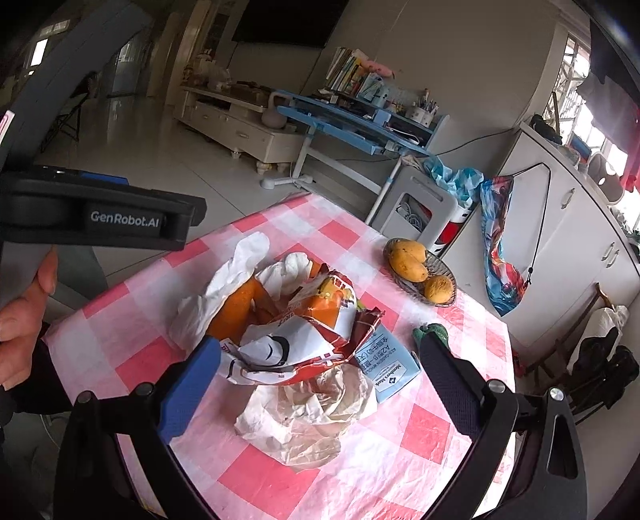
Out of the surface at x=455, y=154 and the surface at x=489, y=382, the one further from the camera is the surface at x=455, y=154.
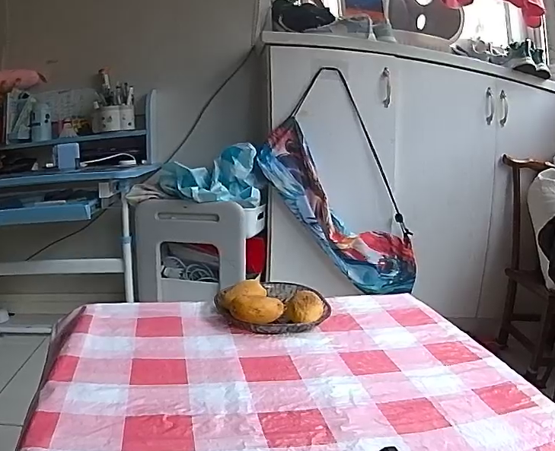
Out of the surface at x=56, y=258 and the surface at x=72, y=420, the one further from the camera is the surface at x=56, y=258.
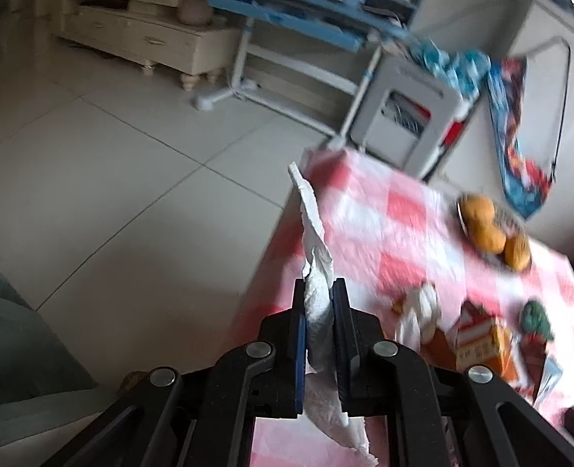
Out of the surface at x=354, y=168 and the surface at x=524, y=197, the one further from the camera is the surface at x=524, y=197.
